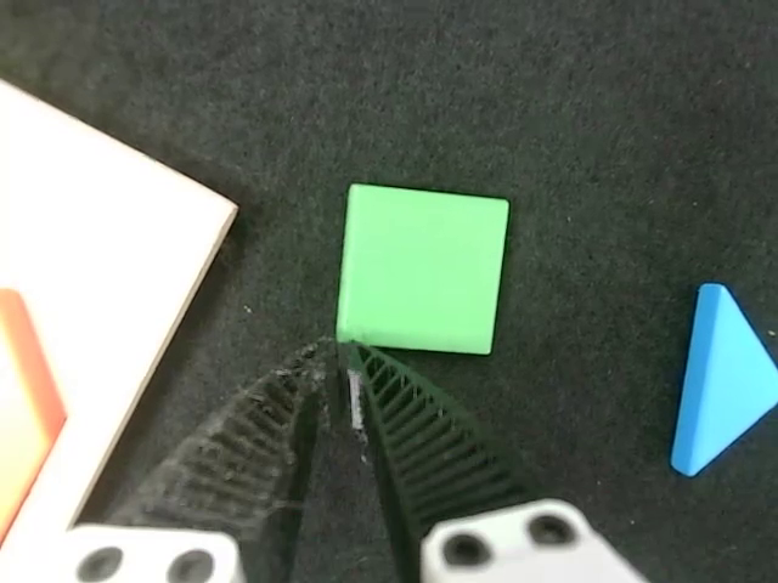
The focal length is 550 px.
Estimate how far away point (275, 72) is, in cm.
12.4
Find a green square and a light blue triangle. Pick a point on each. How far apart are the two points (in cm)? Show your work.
Green square: at (424, 269), depth ≈ 12.6 cm
Light blue triangle: at (717, 383), depth ≈ 13.6 cm
Difference across the image ≈ 7.8 cm
Depth difference = 13.6 - 12.6 = 1.0 cm
Distance = √(difference across the image² + depth difference²) = √(7.8² + 1.0²) = 7.9 cm
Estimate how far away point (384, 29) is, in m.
0.13
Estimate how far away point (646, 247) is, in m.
0.14
